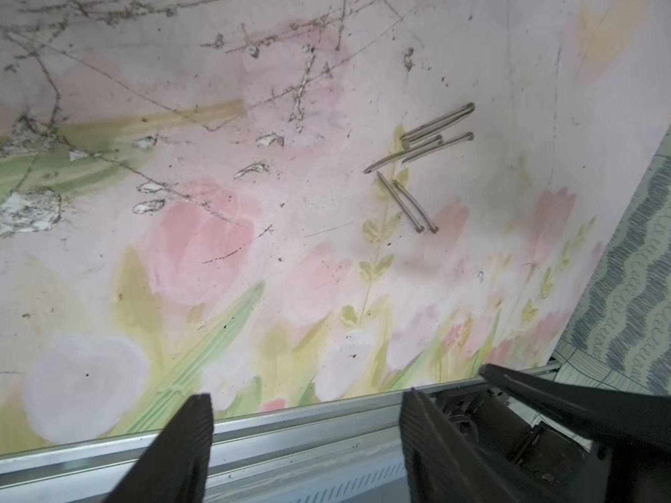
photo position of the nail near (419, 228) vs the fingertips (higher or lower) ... higher
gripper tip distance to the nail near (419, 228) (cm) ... 22.1
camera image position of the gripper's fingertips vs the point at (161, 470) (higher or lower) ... higher
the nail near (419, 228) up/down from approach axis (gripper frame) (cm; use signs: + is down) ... 4.5
